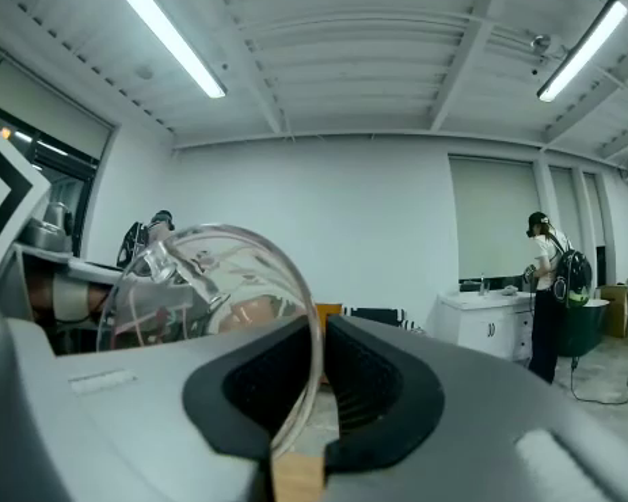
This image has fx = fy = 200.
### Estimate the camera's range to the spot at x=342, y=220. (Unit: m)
2.26 meters

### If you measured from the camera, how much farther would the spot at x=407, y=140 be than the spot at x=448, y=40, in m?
1.25 meters

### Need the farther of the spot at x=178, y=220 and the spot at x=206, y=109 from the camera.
the spot at x=178, y=220

